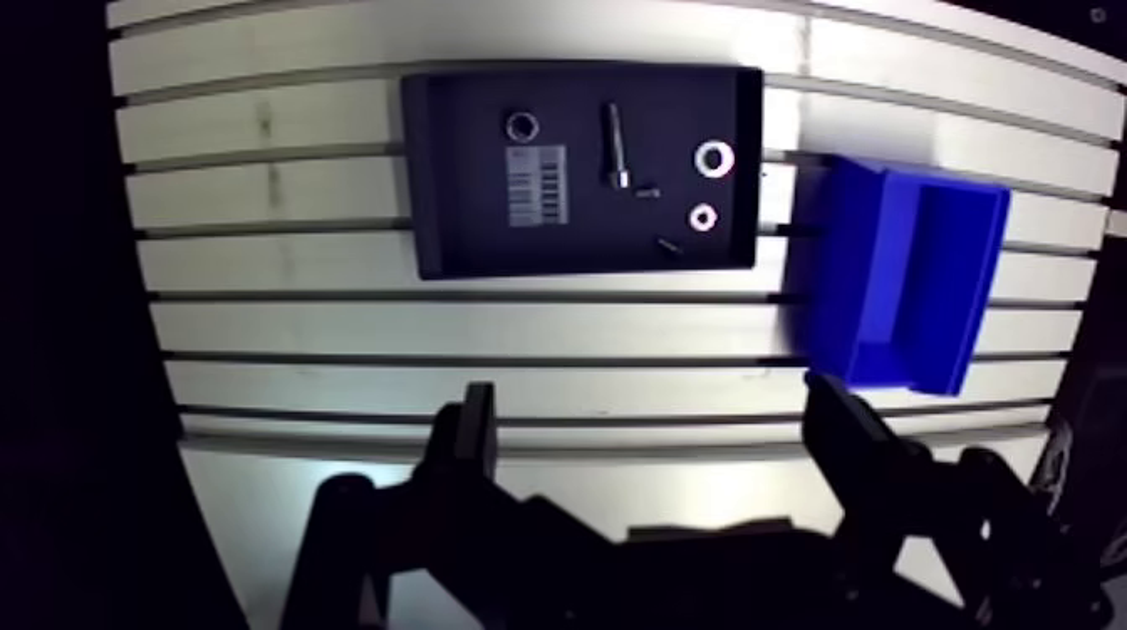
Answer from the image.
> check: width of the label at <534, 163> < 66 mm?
Yes.
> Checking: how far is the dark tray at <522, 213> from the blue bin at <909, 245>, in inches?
11.0 in.
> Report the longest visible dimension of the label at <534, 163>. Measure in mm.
51 mm.
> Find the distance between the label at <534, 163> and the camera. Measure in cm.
38.5 cm.
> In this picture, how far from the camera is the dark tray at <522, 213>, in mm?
398 mm.
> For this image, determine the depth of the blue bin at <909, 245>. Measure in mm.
411 mm.
